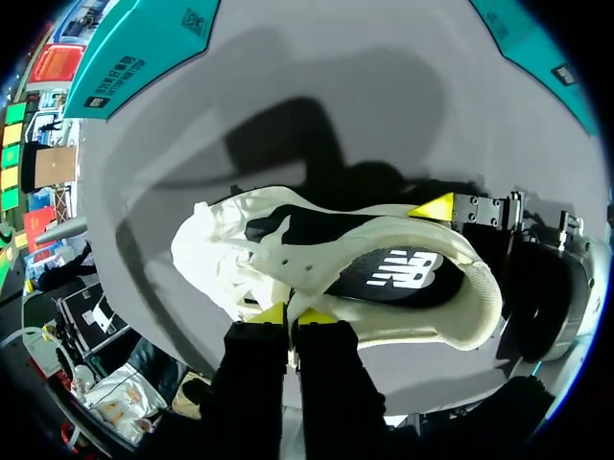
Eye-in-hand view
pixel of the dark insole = (403, 273)
